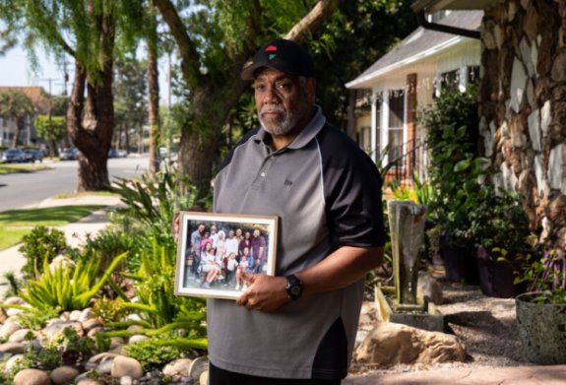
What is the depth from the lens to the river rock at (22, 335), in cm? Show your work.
Edges: (7, 340), (32, 332)
Real span across the line of sight ~ 19.8 cm
Span in pixels = sqrt((32 - 7)**2 + (340 - 332)**2) = 26 px
Focal length ~ 750 px
Distance = focal length * real span / span in pixels = 750 * 19.8 / 26 = 571.2 cm
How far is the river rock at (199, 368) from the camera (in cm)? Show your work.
Edges: (198, 357), (198, 381)
Real span across the line of sight ~ 14.5 cm
Span in pixels = 381 - 357 = 24 px
Distance = focal length * real span / span in pixels = 750 * 14.5 / 24 = 453.1 cm
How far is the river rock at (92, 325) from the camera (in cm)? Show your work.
Edges: (82, 327), (100, 319)
Real span across the line of sight ~ 15.4 cm
Span in pixels = sqrt((100 - 82)**2 + (327 - 319)**2) = 20 px
Distance = focal length * real span / span in pixels = 750 * 15.4 / 20 = 577.5 cm
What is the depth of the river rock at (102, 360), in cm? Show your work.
Edges: (85, 367), (116, 354)
Real span across the line of sight ~ 22.5 cm
Span in pixels = sqrt((116 - 85)**2 + (367 - 354)**2) = 34 px
Distance = focal length * real span / span in pixels = 750 * 22.5 / 34 = 496.3 cm
